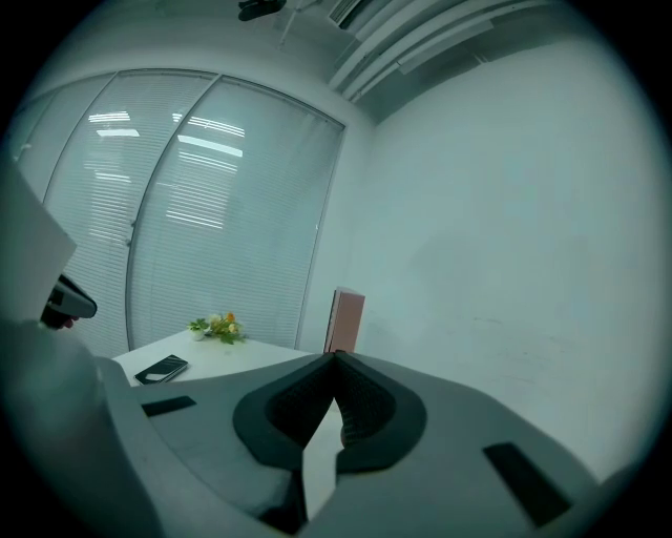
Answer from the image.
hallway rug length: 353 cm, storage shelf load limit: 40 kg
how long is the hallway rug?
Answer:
the hallway rug is 353 cm long.
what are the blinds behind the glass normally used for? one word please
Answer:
privacy
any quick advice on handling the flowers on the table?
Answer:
hold gently, don't crush the petals
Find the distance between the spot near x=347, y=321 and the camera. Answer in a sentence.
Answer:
Measured from the camera, the spot near x=347, y=321 is 36.0cm away.
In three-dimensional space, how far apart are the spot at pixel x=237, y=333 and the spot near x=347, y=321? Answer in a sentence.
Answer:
Between the spot at pixel x=237, y=333 and the spot near x=347, y=321, the distance is 52.1cm.
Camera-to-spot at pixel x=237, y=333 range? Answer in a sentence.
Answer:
The estimated depth of the spot at pixel x=237, y=333 from the camera is 58.2cm.
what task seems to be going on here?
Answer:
a gripper seems to be reaching toward a white table with a few items on it, though the exact task isn't clear.
